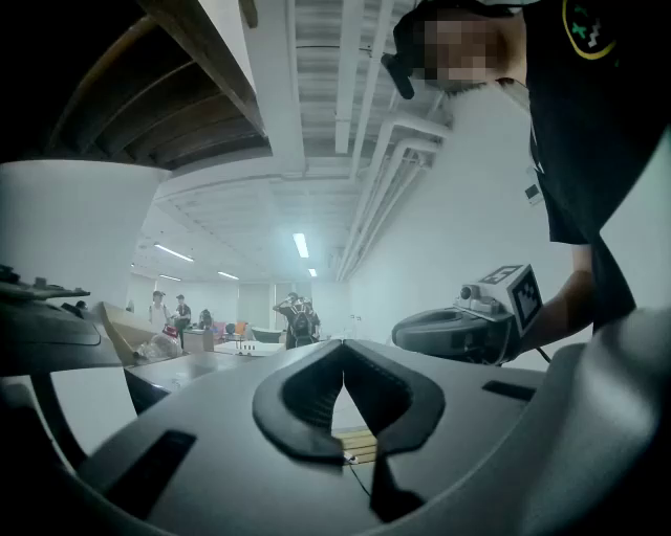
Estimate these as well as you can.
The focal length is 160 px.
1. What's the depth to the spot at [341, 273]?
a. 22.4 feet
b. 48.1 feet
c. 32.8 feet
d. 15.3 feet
d. 15.3 feet
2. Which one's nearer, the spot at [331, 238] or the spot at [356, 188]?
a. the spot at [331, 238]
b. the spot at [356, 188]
b. the spot at [356, 188]
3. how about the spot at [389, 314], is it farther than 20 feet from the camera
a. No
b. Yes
a. No
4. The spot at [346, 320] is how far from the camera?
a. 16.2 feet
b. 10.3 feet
a. 16.2 feet
